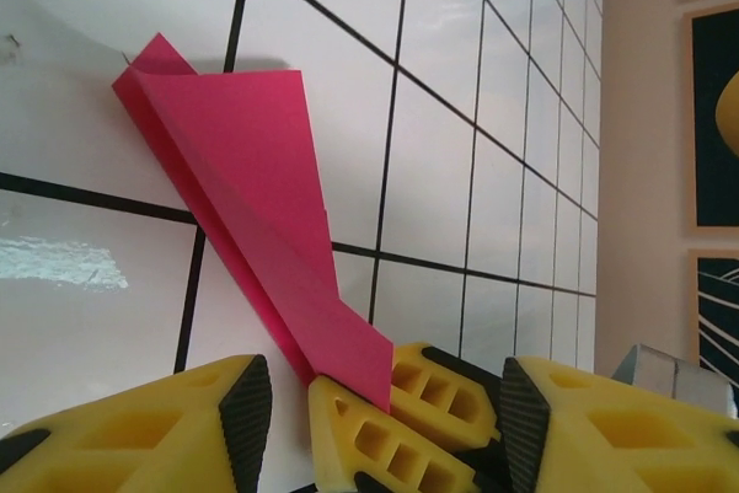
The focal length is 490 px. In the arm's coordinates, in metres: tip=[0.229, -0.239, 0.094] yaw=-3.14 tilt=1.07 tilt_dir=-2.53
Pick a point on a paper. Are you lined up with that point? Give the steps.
Paper: at (229, 137)
Where the gripper would land, going straight down: (140, 326)
Offset right in the picture ≈ 0.029 m
Offset up in the picture ≈ 0.061 m
Picture right, in the arm's axes = (cos(yaw), sin(yaw)) = (cos(-3.14), sin(-3.14)) = (-1.000, -0.002)
Picture up, in the arm's axes = (-sin(yaw), cos(yaw)) = (0.002, -1.000)
Move = offset right × picture right + offset up × picture up = 0.029 × (-1.000, -0.002) + 0.061 × (0.002, -1.000) = (-0.029, -0.061) m
New position = tip + move = (0.229, -0.239) + (-0.029, -0.061) = (0.200, -0.300) m
Distance to move = √((-0.029)² + (-0.061)²) = 0.068 m
Lined up (within 0.02 m)? 0.068 ≥ 0.02, so no
